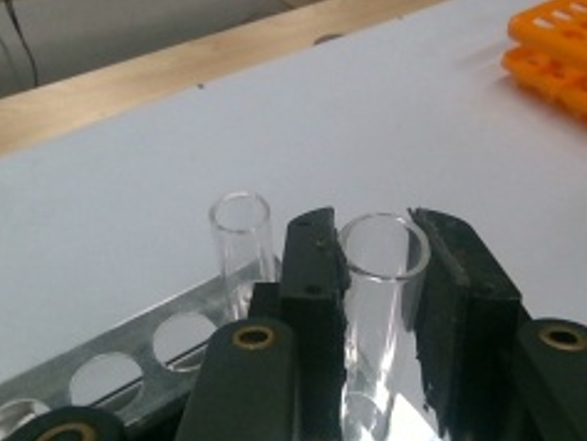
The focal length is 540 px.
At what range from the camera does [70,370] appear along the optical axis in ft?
0.726

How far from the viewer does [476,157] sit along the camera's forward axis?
13.05 inches

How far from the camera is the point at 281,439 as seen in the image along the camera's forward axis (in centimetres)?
5.7

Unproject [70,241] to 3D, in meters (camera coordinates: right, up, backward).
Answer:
(-0.113, -0.011, -0.278)

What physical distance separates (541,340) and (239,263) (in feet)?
0.253

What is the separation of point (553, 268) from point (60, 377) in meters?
0.235

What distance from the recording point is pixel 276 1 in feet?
6.648

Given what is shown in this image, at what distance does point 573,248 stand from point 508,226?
34 mm

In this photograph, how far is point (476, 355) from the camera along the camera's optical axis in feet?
0.263

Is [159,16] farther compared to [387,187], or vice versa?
[159,16]

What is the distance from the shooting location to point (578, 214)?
0.295 m

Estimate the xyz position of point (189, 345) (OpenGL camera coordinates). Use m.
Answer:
(-0.045, -0.054, -0.232)

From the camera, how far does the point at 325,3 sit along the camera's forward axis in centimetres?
53.9

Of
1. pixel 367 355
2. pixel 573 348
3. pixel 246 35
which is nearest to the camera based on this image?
pixel 573 348

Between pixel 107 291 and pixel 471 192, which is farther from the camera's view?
pixel 471 192

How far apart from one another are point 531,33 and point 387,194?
159 mm

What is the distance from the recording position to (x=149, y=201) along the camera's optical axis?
30.0 centimetres

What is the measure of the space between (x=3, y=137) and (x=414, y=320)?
1.184 feet

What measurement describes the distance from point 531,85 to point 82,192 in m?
0.306

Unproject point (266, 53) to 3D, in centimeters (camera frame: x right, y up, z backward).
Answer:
(-2.2, 14.2, -46.5)

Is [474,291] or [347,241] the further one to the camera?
[347,241]

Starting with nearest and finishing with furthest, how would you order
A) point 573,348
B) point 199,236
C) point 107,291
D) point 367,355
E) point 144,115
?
point 573,348, point 367,355, point 107,291, point 199,236, point 144,115

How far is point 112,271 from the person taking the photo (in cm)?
26.3
